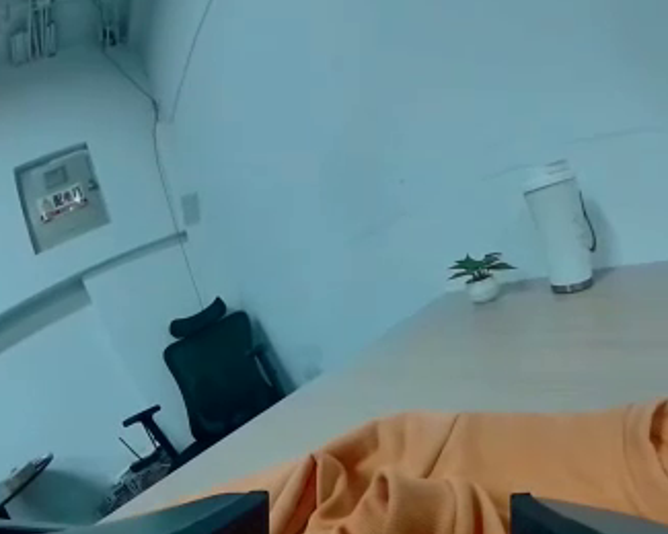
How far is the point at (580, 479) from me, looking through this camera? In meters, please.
0.104 m
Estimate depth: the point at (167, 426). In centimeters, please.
157.1 cm
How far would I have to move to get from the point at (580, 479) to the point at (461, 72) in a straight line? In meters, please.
0.663 m
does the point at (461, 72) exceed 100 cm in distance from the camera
No
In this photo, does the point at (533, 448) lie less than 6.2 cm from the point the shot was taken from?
No
